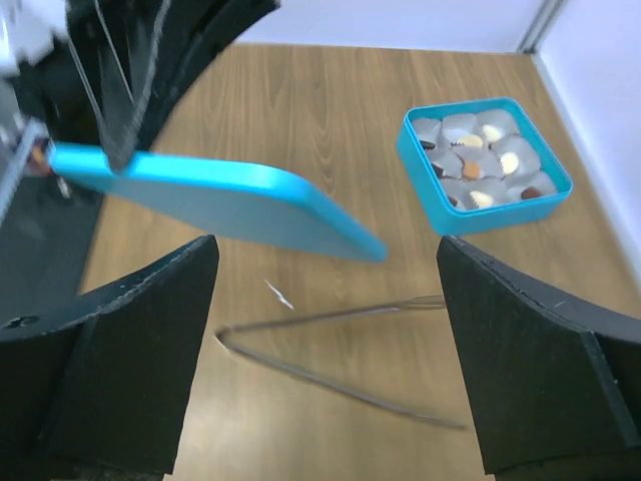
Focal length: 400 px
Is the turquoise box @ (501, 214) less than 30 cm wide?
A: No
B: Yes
B
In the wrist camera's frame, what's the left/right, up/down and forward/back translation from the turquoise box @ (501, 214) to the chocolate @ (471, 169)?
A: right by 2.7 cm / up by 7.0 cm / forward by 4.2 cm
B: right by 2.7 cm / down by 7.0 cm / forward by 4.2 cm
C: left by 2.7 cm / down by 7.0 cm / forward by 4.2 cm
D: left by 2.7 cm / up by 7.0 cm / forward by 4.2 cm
D
